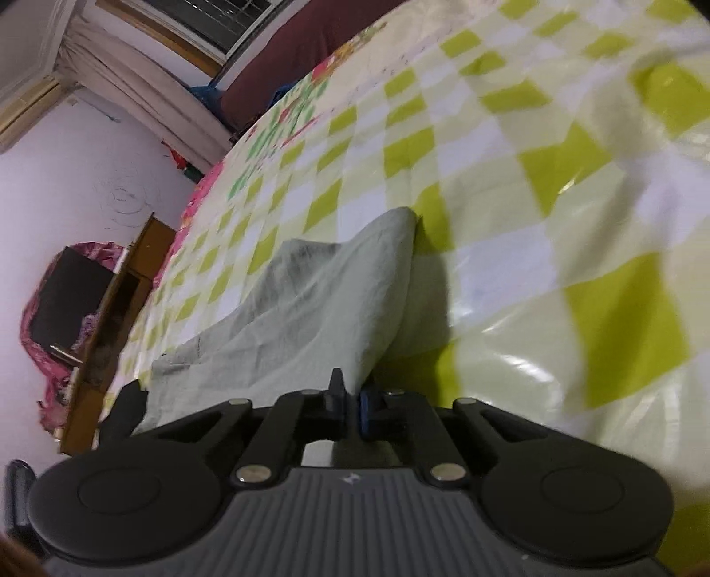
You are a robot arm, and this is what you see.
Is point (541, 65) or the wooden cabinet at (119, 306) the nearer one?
point (541, 65)
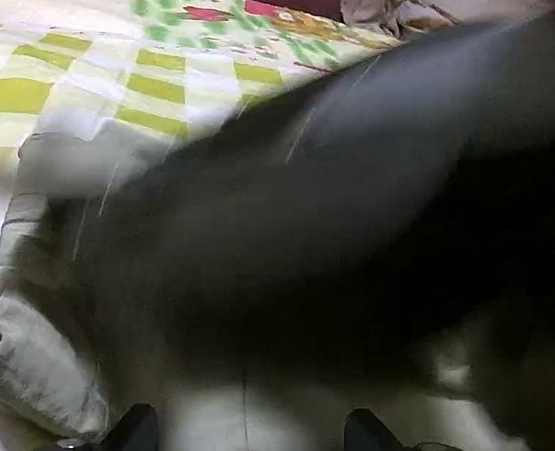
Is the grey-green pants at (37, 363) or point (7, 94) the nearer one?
grey-green pants at (37, 363)
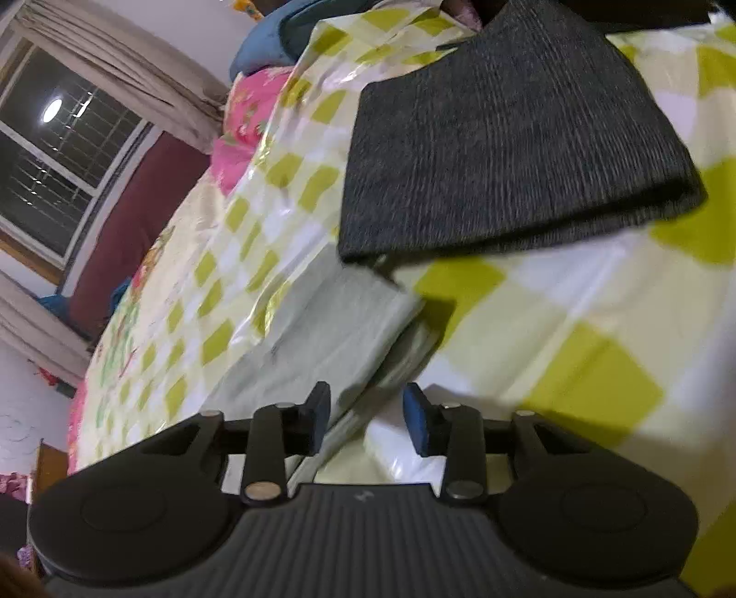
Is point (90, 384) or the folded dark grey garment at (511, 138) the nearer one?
folded dark grey garment at (511, 138)
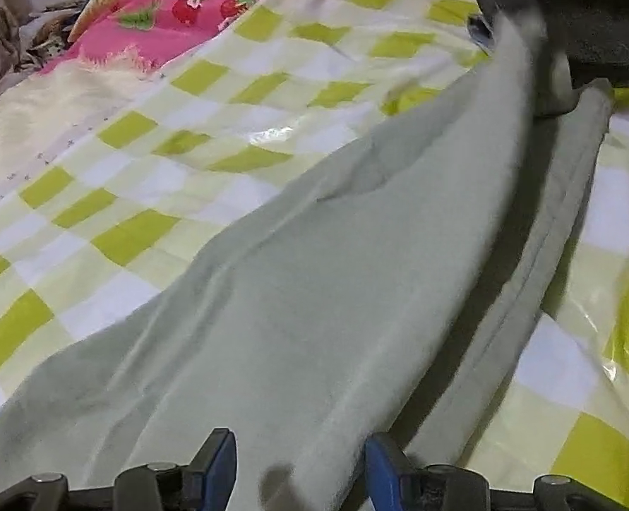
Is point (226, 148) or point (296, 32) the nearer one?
point (226, 148)
